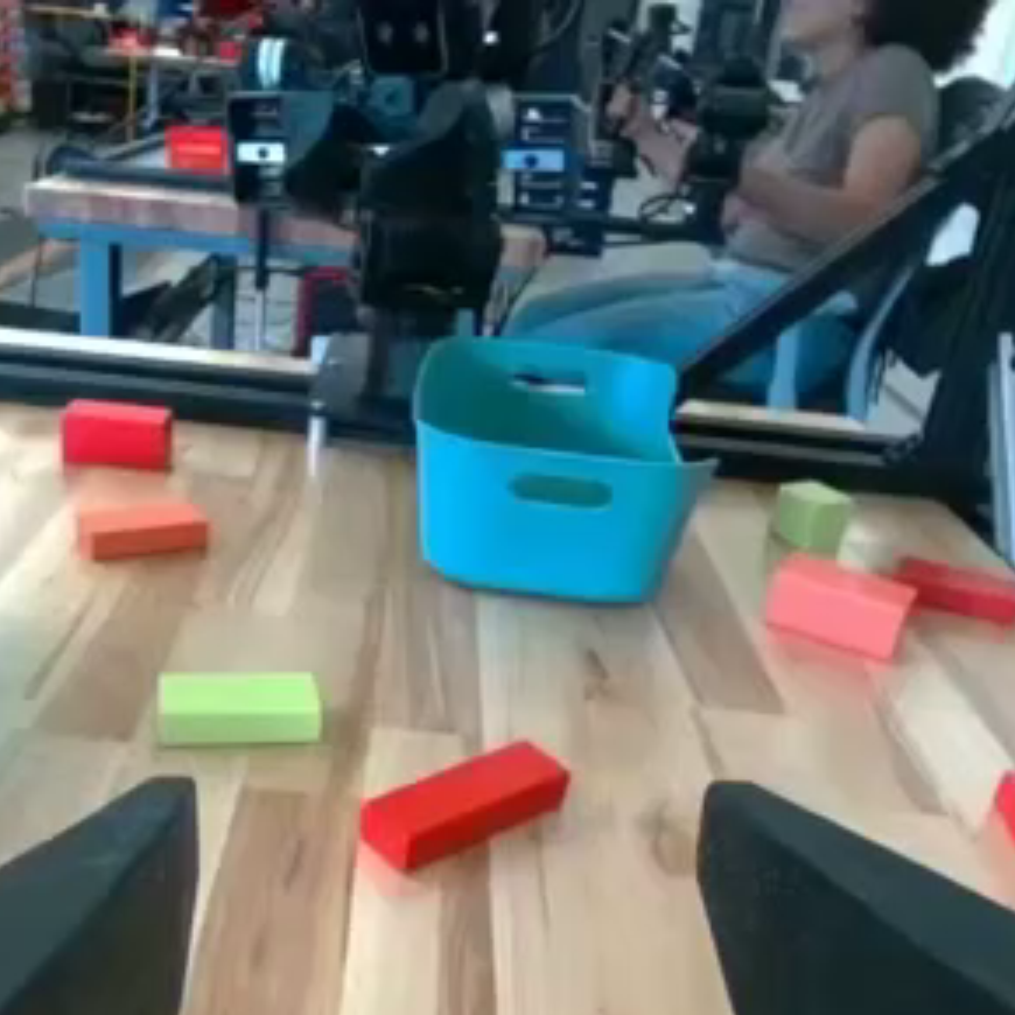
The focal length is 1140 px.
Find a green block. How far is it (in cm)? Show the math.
Location: (215, 705)
Opposite edges: (159, 708), (320, 708)
Size in the image = 320 - 159 = 161 px
Physical size ≈ 6.0 cm
Distance = focal length * physical size / size in the image = 1140 * 6.0 / 161 = 42.5 cm
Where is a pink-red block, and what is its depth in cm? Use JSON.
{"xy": [481, 799], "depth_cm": 38.6}
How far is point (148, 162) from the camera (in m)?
1.91
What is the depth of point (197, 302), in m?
2.64
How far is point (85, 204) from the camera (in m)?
1.71
